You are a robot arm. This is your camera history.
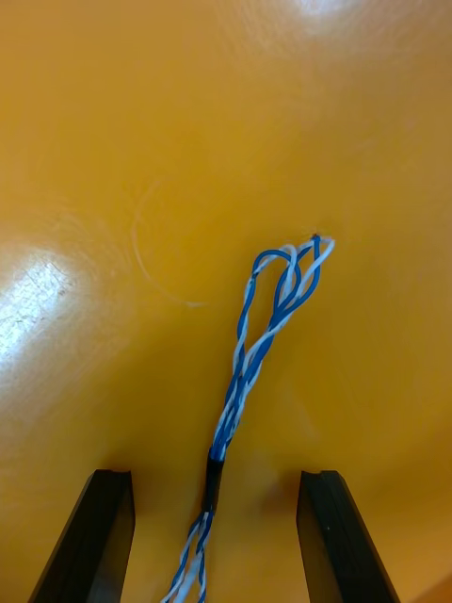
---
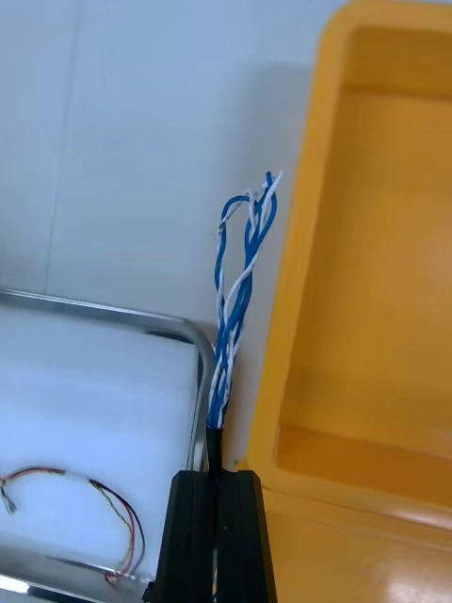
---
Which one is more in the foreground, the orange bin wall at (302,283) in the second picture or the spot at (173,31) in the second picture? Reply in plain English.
Going with the orange bin wall at (302,283) in the second picture.
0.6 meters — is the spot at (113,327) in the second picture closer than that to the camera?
yes
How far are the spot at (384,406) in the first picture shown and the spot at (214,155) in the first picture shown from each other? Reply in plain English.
Estimated: 0.078 meters.
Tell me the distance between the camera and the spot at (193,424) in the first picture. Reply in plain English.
About 0.099 meters from the camera.
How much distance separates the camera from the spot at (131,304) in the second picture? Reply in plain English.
That's 0.314 meters.
